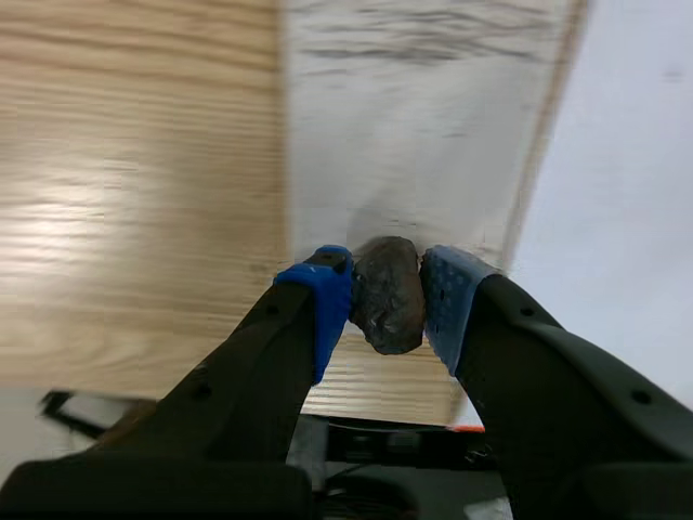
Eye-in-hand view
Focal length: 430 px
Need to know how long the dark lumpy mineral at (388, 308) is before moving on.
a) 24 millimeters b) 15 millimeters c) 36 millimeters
c)
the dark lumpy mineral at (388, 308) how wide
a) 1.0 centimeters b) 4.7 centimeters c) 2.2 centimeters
c)
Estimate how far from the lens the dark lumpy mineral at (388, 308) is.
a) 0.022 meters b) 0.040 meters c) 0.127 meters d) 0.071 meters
c)
